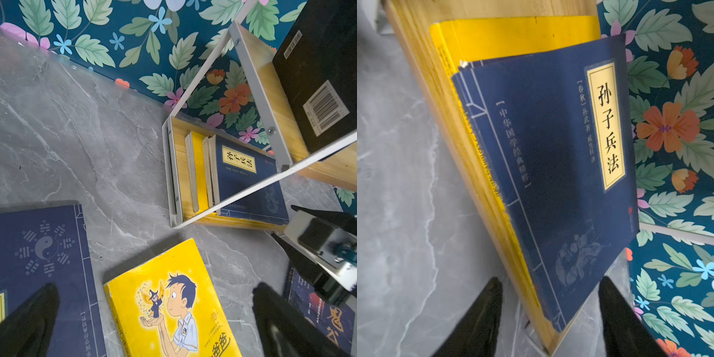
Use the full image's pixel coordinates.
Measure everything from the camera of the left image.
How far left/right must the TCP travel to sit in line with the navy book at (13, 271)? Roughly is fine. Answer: left 15cm
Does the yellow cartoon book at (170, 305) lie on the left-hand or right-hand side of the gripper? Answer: right
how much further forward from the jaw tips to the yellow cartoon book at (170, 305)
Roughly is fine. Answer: approximately 11cm
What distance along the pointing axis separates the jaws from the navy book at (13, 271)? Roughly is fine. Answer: approximately 9cm
